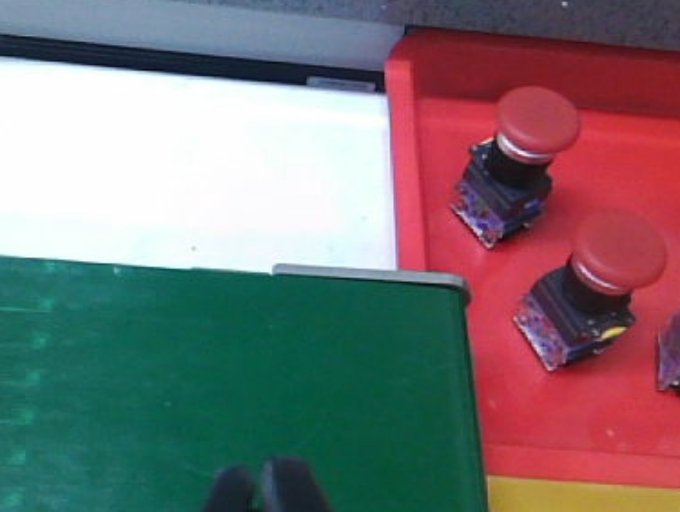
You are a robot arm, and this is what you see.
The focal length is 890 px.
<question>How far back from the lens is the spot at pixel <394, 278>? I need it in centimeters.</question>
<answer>Roughly 35.5 centimeters.</answer>
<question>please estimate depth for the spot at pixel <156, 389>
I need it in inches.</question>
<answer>The spot at pixel <156, 389> sits about 12.3 inches away.</answer>
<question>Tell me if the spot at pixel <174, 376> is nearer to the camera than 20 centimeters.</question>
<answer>Nope.</answer>
